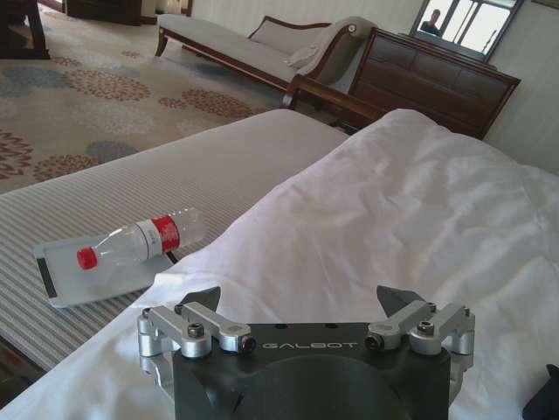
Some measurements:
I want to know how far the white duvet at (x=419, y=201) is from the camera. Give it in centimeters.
66.9 centimeters
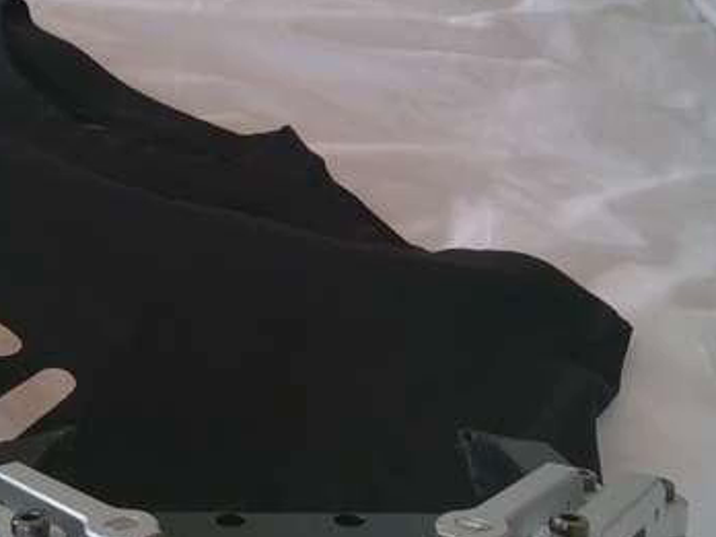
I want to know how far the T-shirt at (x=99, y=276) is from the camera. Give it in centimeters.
28.5 centimeters
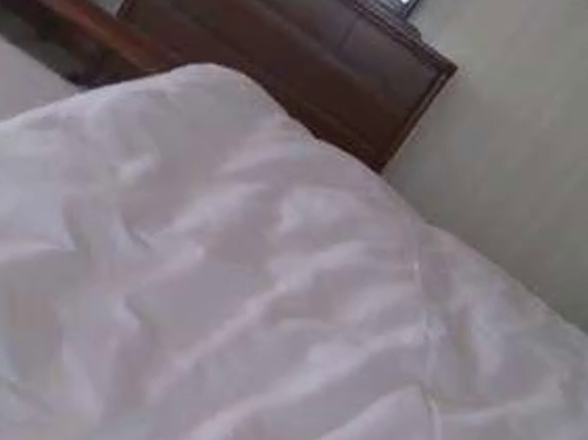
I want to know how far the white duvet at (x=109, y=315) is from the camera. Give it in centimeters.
55.5 centimeters
